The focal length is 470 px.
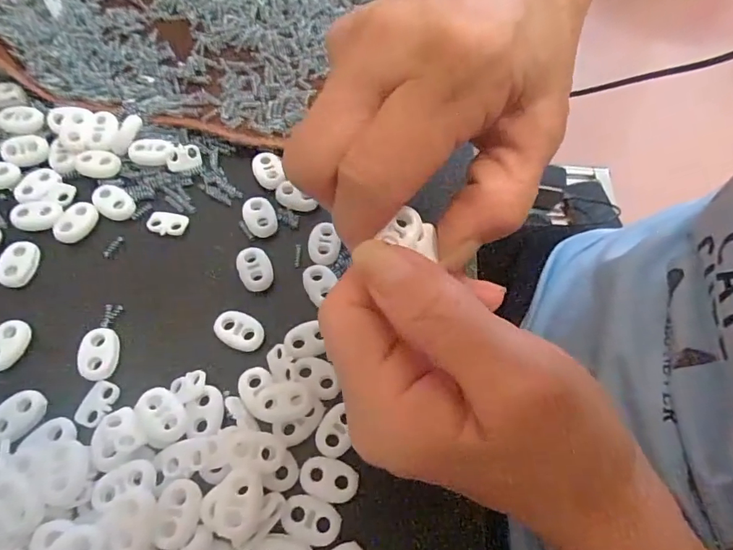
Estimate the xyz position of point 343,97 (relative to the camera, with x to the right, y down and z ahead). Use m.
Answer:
(-0.007, -0.053, 0.141)

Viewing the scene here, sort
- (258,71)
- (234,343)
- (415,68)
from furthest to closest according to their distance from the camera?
1. (258,71)
2. (234,343)
3. (415,68)

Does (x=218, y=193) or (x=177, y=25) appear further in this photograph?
(x=177, y=25)

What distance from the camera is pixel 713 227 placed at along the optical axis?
22.5cm

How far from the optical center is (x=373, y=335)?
0.143 metres

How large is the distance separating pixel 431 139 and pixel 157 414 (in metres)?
0.144

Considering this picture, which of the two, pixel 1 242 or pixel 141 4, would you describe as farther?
pixel 141 4

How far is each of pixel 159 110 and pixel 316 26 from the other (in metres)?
0.113

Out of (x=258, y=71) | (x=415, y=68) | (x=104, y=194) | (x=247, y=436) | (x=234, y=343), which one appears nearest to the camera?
(x=415, y=68)

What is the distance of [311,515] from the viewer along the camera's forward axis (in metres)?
0.176

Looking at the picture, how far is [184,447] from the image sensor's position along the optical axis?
0.180m

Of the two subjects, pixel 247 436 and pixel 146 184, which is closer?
pixel 247 436

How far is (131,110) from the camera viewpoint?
258 mm

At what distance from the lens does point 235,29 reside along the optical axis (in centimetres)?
29.8

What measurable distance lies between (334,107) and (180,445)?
13.7 cm

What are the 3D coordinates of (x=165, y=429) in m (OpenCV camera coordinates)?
(-0.078, 0.060, 0.182)

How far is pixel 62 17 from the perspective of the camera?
0.944 feet

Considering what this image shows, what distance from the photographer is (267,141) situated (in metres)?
0.255

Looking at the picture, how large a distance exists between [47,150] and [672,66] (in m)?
0.460

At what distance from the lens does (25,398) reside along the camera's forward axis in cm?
19.2

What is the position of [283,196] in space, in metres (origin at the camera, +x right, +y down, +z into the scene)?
(-0.042, -0.040, 0.242)

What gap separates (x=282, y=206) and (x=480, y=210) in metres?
0.121

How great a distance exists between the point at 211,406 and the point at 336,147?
0.119 meters
